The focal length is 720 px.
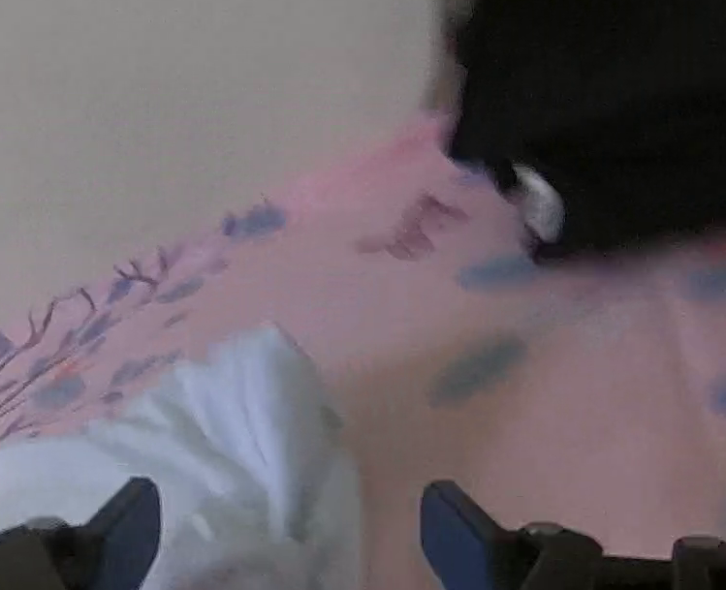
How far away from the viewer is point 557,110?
0.262 m

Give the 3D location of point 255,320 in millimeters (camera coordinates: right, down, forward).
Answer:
(-61, 14, 410)

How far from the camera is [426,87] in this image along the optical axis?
18.47 inches

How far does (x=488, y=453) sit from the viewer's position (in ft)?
0.769

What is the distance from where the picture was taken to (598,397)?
0.230 metres

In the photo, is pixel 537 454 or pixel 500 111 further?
pixel 500 111

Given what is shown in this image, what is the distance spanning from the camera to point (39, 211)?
53.7 cm

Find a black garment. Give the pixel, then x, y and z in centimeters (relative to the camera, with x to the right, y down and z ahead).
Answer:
[657,54], at (10.6, -8.6, 23.3)

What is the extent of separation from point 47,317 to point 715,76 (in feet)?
1.805

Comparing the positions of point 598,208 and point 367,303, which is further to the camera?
point 367,303

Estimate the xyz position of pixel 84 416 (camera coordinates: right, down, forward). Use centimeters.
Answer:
(-16.6, 7.2, 40.5)

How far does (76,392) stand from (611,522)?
0.363 metres

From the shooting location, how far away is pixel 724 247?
25.8cm

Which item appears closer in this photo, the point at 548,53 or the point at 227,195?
the point at 548,53

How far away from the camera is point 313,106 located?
0.482 metres

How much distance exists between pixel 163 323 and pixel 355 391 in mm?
216

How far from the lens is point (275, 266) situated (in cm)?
46.4

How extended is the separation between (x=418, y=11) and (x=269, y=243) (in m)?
0.189
